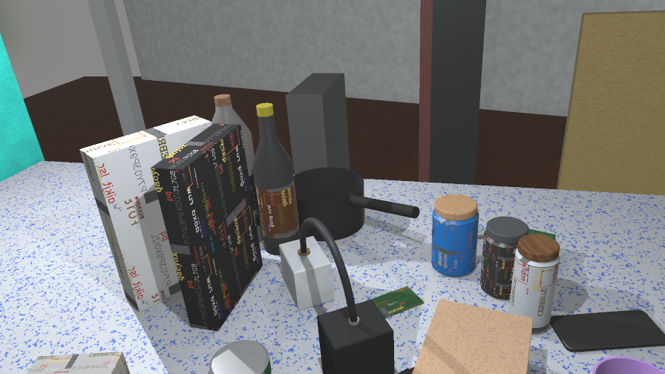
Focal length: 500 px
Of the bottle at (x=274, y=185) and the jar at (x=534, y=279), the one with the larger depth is the bottle.
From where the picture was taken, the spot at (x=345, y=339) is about 62.8 cm away.
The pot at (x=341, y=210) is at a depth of 101.3 cm.
